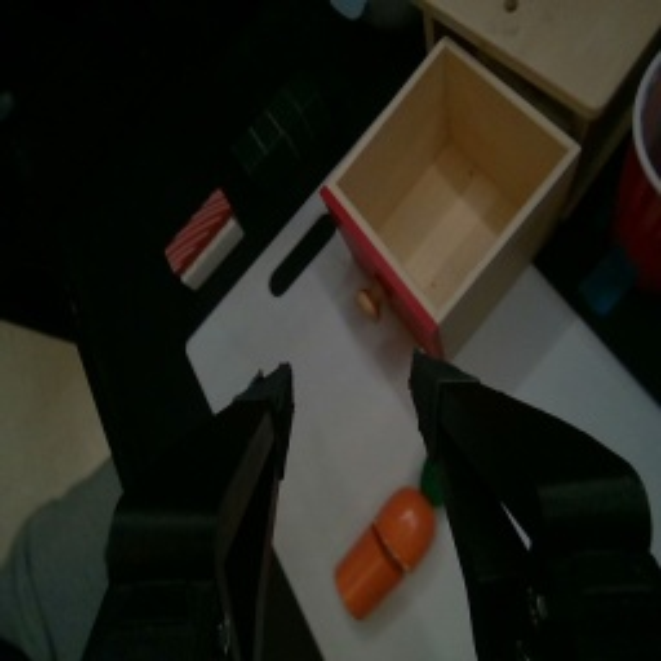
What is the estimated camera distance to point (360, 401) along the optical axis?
1.093 ft

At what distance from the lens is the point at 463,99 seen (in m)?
0.303

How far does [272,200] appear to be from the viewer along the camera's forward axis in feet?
1.344

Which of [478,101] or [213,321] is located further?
[213,321]

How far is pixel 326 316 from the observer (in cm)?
36.0

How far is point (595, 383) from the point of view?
11.14 inches

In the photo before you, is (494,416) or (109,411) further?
(109,411)

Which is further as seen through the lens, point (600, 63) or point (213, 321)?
point (213, 321)

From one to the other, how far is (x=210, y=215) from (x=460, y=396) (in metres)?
0.334

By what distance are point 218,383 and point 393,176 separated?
0.694 ft

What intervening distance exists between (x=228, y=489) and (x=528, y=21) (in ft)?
0.937

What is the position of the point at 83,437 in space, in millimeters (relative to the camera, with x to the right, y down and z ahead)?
(-266, 88, 429)

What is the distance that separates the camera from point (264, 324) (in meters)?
0.380

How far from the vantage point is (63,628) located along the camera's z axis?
0.397 m

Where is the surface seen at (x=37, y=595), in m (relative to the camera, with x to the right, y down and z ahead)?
(-0.306, 0.207, 0.417)

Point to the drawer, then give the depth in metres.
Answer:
(455,187), 0.347 metres

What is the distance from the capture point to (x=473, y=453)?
99 mm

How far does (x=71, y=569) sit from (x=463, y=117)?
49.1 centimetres
